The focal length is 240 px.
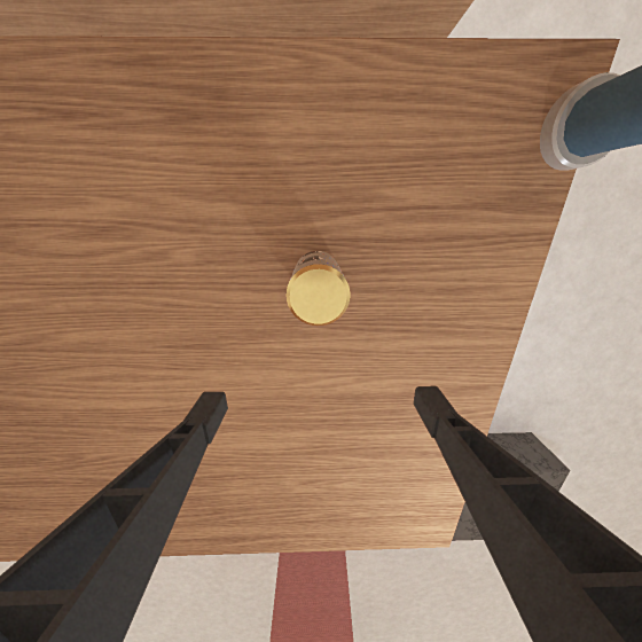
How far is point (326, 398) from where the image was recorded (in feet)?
1.475

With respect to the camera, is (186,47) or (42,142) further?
(42,142)

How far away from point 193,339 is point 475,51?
51.9cm

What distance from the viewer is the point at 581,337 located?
3.618 feet

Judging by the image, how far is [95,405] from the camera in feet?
1.457

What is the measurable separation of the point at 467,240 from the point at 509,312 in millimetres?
145

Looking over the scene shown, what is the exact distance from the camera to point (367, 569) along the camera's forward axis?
1807 millimetres

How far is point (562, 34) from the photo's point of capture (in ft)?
2.348

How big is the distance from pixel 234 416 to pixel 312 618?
1.224 metres

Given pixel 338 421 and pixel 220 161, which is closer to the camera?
pixel 220 161

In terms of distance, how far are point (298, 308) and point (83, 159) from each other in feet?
1.088

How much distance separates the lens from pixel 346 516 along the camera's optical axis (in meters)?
0.585

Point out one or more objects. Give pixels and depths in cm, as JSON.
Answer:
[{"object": "can", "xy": [318, 289], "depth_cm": 24.6}]

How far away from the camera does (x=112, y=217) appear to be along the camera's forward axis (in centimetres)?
32.7

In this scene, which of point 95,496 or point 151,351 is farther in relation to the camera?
point 151,351

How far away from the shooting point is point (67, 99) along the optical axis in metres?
0.279

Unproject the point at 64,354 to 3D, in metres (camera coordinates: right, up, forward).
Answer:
(-0.422, -0.056, 0.404)

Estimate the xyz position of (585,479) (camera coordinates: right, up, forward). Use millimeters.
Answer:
(1594, -958, 1477)
